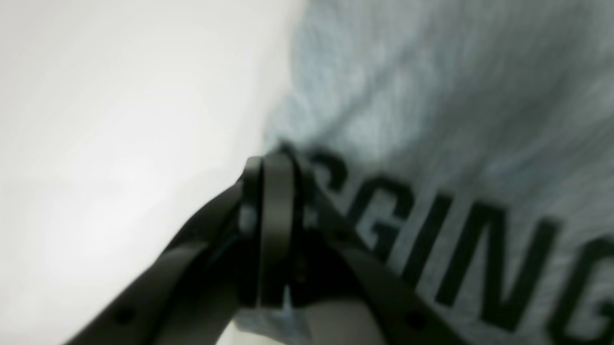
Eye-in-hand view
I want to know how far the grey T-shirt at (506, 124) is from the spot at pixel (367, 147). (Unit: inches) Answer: 2.3 inches
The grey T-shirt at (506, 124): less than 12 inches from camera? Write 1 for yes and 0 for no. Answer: 1
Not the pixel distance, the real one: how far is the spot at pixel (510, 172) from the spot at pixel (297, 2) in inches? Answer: 4.5 inches
